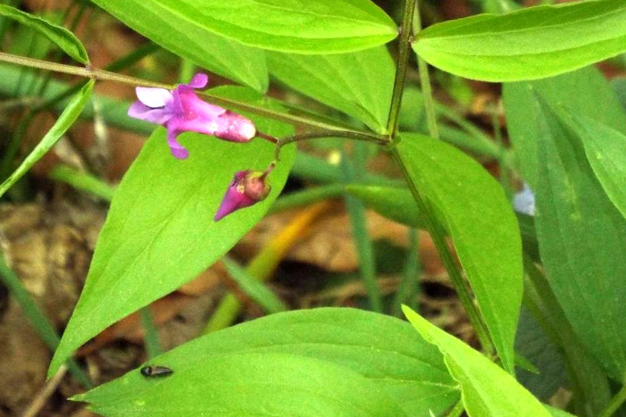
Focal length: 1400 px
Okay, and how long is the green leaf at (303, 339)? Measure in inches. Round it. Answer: 2
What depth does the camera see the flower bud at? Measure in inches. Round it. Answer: 7
